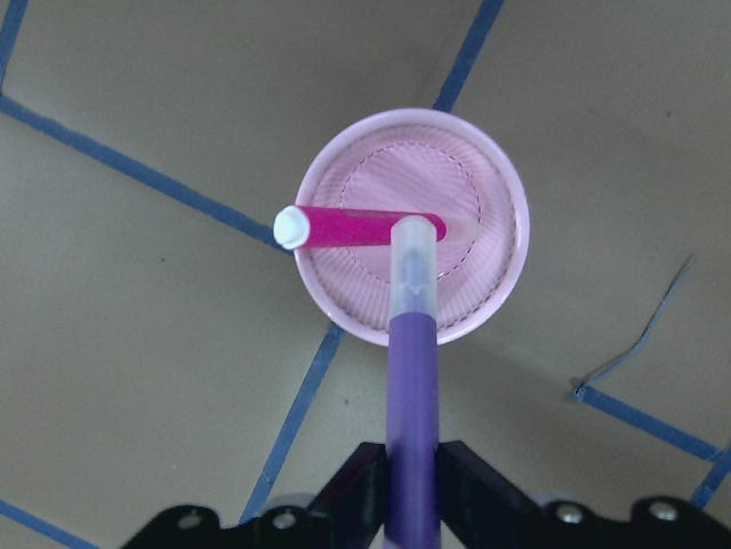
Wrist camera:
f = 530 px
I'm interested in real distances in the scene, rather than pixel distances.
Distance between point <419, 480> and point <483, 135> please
My estimate is 4.8 in.
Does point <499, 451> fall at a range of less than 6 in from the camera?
no
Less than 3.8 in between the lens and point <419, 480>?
no
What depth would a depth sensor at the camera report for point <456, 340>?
12.1 in, roughly.
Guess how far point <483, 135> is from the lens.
The depth is 7.7 in.
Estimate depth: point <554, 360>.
Around 12.0 in.
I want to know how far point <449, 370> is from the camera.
About 12.3 in from the camera.
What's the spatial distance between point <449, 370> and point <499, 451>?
It's about 2.3 in.
